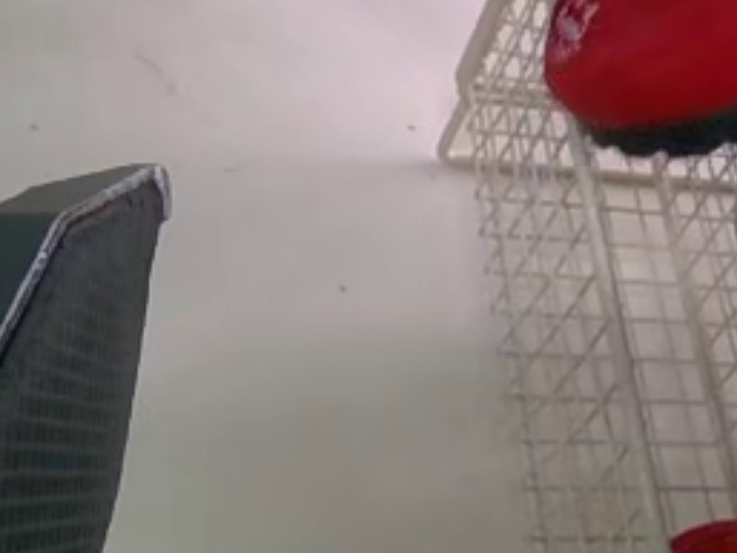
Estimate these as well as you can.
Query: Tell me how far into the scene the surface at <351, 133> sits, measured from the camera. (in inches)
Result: Around 14 inches.
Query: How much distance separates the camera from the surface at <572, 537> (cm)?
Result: Roughly 31 centimeters from the viewpoint.
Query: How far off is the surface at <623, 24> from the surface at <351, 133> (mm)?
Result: Around 169 millimeters, point to point.
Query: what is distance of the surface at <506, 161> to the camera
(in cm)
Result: I'd say 37 centimeters.
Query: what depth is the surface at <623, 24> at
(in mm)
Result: I'd say 207 millimeters.
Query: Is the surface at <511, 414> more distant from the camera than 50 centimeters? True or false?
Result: False.
